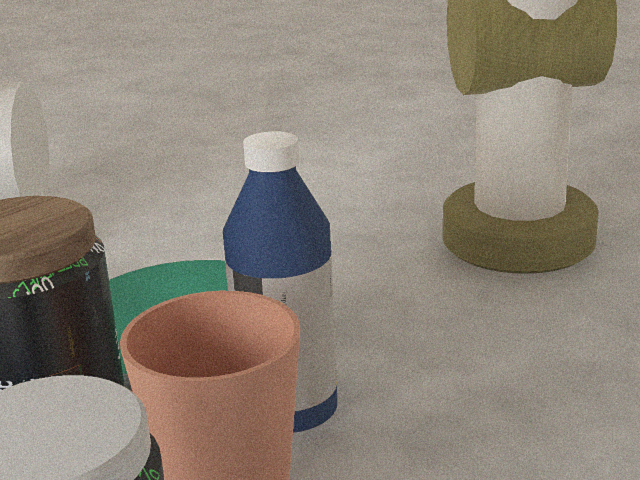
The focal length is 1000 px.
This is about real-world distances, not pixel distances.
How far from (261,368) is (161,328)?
0.082 metres

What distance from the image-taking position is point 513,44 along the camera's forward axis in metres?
0.701

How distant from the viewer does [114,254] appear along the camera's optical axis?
2.728ft

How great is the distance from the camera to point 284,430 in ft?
1.577

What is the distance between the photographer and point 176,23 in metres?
1.643

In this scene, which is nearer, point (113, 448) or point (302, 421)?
point (113, 448)

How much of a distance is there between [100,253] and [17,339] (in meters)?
0.061

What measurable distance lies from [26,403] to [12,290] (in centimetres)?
12.5

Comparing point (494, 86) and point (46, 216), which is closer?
point (46, 216)

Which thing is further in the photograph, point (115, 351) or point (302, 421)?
point (302, 421)

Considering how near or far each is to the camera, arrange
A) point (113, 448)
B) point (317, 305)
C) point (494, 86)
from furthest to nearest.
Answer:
point (494, 86) > point (317, 305) > point (113, 448)

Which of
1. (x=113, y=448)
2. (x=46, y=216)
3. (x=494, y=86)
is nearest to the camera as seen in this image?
(x=113, y=448)

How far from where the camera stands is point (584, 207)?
2.593 feet

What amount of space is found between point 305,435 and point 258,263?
0.114m

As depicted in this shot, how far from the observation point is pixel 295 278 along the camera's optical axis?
551mm

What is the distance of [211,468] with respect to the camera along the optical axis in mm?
466

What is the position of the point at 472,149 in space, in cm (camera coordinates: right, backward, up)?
(15.7, -102.7, 9.3)

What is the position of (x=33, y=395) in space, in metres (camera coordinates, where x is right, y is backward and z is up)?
(-0.107, -0.374, -0.058)

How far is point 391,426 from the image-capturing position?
593mm

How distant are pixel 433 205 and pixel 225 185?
0.206m

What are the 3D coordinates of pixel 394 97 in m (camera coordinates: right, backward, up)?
(0.090, -1.207, 0.172)

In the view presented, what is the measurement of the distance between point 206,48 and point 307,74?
227 millimetres

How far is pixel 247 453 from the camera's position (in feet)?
1.530
